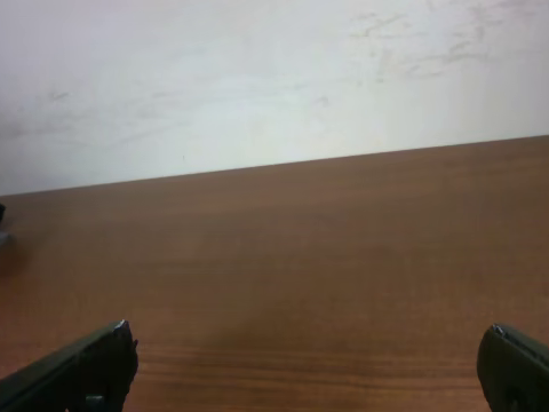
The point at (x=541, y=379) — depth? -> 6.7 centimeters
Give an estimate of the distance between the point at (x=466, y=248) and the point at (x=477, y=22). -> 32.4 centimeters
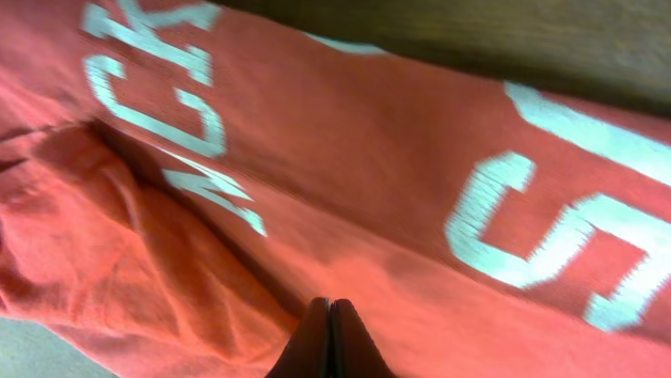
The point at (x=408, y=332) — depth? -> 11.3 centimeters
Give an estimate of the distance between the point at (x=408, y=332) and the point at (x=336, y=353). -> 5.6 centimeters
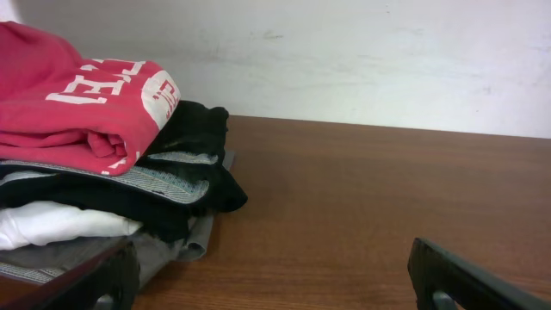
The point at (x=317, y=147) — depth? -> 51.3 centimeters
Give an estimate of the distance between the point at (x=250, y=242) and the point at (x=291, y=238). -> 4.8 centimeters
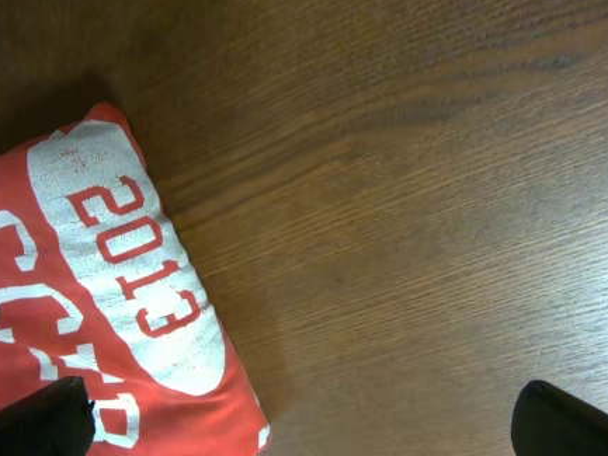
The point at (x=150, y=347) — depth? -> 20.5 centimeters
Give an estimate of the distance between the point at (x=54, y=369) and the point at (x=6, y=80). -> 14.7 centimeters
